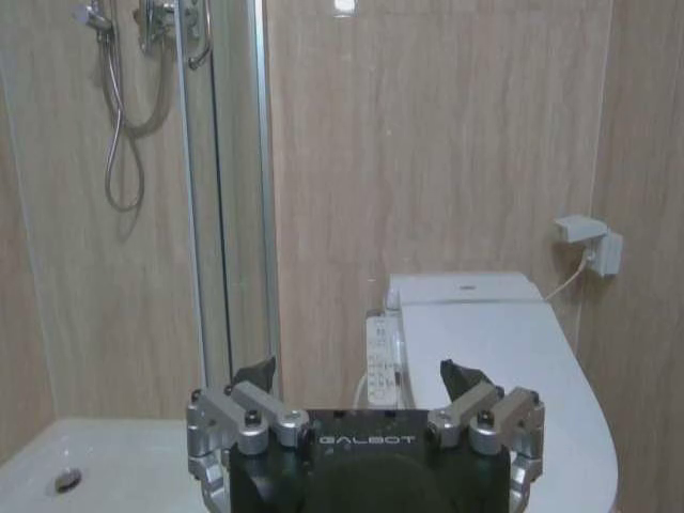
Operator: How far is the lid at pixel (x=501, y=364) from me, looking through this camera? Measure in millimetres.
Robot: 750 millimeters
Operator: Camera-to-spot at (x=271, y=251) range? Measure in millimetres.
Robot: 1196 millimeters
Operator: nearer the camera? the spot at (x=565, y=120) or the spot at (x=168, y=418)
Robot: the spot at (x=565, y=120)
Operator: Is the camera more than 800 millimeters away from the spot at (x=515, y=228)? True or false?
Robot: true
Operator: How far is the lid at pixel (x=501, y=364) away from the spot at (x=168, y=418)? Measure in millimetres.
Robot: 1192 millimeters
